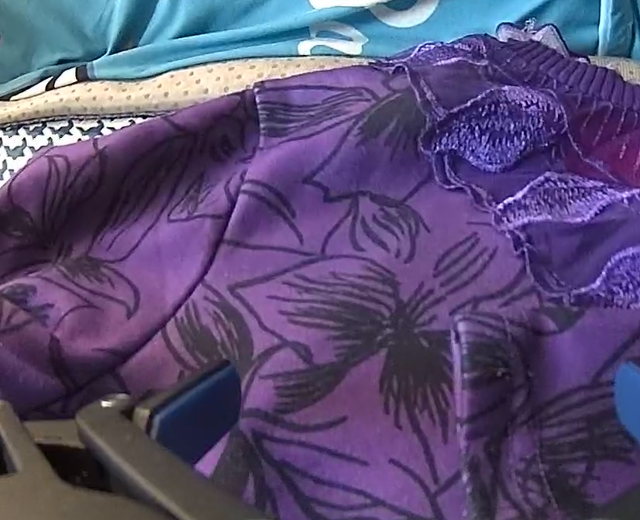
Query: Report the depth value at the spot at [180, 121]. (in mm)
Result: Around 238 millimeters
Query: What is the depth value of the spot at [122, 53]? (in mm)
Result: Around 334 millimeters
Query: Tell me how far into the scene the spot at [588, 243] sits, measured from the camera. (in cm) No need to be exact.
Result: Around 19 centimeters
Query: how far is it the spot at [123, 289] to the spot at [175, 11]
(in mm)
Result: Around 200 millimeters
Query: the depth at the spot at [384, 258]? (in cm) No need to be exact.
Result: Around 19 centimeters
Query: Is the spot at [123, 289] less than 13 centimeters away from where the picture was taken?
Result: No
